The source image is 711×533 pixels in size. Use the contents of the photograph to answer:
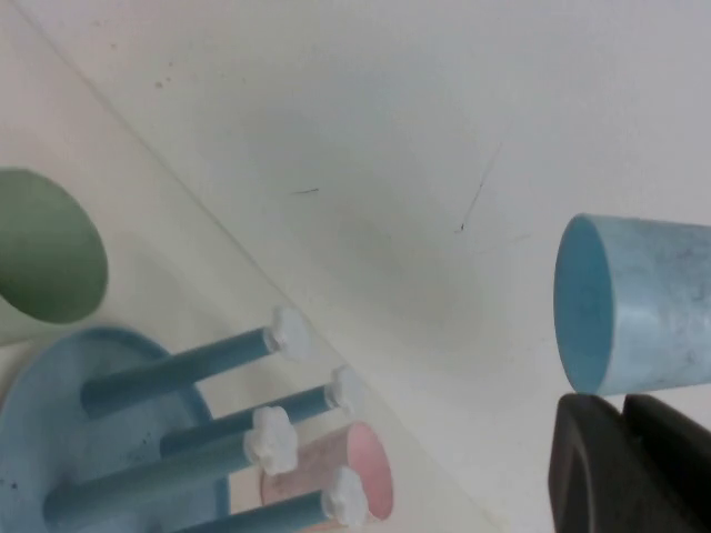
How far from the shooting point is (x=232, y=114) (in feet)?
1.920

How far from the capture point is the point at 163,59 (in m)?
0.552

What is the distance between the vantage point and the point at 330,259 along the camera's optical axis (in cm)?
68.5

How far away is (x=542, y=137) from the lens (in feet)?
1.902

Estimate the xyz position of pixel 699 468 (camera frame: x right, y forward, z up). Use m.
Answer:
(0.045, 0.088, -0.025)

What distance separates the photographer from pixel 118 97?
575 millimetres

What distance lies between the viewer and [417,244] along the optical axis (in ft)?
2.187

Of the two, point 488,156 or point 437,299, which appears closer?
point 488,156

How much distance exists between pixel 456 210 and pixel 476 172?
44mm

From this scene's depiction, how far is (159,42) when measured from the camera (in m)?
0.543

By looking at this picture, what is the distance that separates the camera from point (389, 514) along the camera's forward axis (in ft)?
1.790

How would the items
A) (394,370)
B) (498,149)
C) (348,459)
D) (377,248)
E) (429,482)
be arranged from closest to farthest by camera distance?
(348,459)
(498,149)
(377,248)
(394,370)
(429,482)

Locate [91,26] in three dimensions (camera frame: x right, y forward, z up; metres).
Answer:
(-0.205, 0.534, 0.197)

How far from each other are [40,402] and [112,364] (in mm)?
70

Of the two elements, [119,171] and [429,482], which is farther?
[429,482]

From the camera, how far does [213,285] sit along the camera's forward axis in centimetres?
62.3

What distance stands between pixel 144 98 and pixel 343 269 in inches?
9.88

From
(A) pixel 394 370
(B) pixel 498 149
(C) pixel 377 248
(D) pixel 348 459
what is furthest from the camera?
(A) pixel 394 370

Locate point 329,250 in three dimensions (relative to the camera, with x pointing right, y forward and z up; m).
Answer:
(-0.022, 0.678, 0.025)

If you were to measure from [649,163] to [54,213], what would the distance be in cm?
48.6

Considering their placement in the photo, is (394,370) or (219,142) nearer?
(219,142)

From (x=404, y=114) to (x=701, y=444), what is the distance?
0.510 metres

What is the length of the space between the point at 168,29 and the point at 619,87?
0.362 metres
